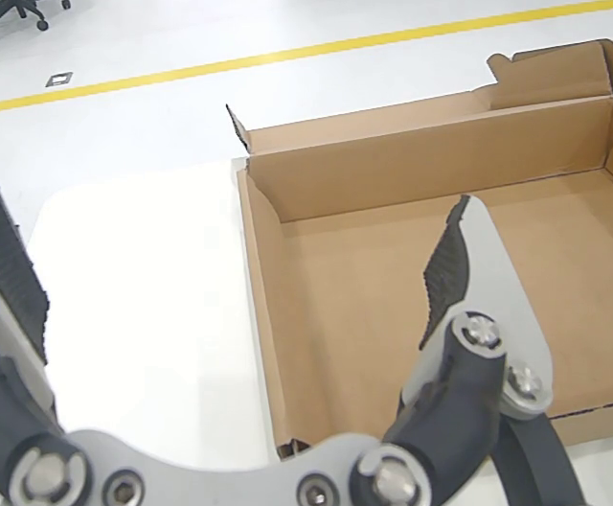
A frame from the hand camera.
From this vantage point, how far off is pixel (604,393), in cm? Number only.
30.9
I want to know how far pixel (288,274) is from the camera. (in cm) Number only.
34.9
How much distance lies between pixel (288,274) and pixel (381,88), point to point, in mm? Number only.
1639
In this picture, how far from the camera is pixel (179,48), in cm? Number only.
211.5
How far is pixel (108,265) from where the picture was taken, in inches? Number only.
15.5
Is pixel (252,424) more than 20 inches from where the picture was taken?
nope
